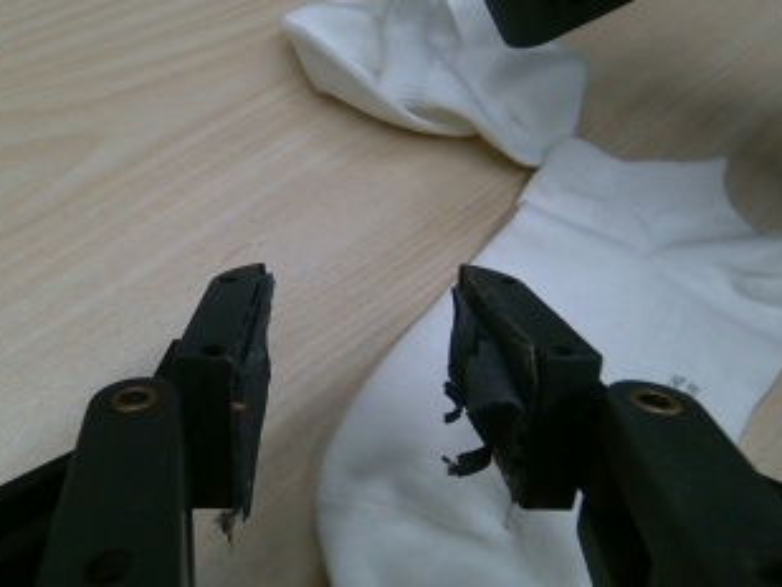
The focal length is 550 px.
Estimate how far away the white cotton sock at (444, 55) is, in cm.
19.7
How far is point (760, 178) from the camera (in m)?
0.20
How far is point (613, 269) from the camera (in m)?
0.16
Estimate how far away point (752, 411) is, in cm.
14.4
